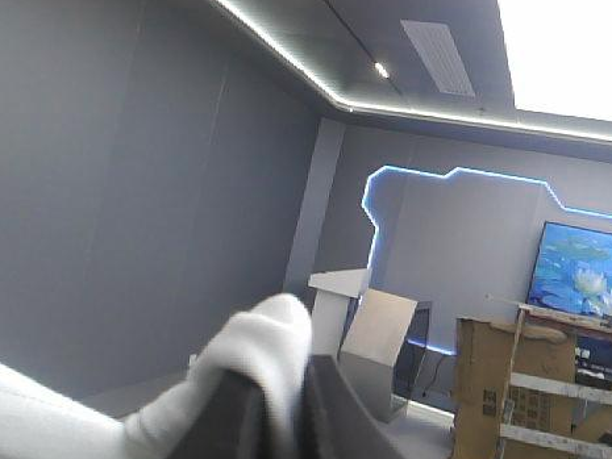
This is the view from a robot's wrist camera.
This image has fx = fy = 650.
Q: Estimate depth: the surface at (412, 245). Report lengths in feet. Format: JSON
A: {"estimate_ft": 20.4}
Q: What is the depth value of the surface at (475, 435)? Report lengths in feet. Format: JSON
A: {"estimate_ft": 14.2}
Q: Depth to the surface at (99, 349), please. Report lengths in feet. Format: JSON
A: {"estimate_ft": 12.5}
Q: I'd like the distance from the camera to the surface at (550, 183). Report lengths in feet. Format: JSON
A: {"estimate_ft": 19.2}
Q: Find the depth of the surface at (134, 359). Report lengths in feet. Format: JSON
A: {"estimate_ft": 13.9}
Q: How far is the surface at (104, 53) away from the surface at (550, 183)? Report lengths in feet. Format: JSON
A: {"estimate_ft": 13.6}
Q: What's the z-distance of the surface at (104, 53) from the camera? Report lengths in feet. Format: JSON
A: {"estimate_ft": 10.7}
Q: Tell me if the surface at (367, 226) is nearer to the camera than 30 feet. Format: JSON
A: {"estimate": true}
